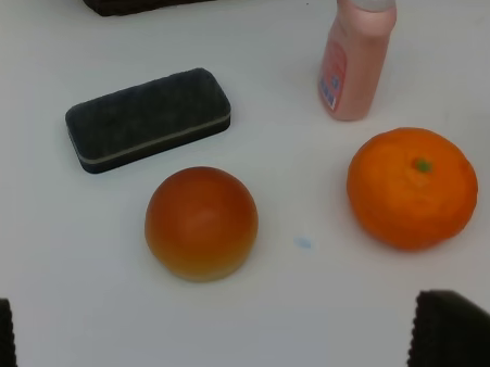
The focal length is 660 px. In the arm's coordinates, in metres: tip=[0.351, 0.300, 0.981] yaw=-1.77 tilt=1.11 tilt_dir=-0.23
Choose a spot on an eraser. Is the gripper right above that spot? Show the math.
Eraser: pixel (148, 118)
Where the gripper would land: below the image
Gap right in the image ≈ -0.019 m
Gap up in the image ≈ 0.233 m
Image right, in the arm's axes = (cos(yaw), sin(yaw)) = (cos(-1.77), sin(-1.77)) = (-0.198, -0.980)
Image up, in the arm's axes = (-sin(yaw), cos(yaw)) = (0.980, -0.198)
Move = gap right * image right + gap up * image up = -0.019 * (-0.198, -0.980) + 0.233 * (0.980, -0.198) = (0.232, -0.028) m
Goal = tip + move = (0.351, 0.300) + (0.232, -0.028) = (0.583, 0.272) m
Distance to move = sqrt(0.232^2 + (-0.028)^2) = 0.234 m
Lined up (within 0.02 m)? 0.234 >= 0.02, so no
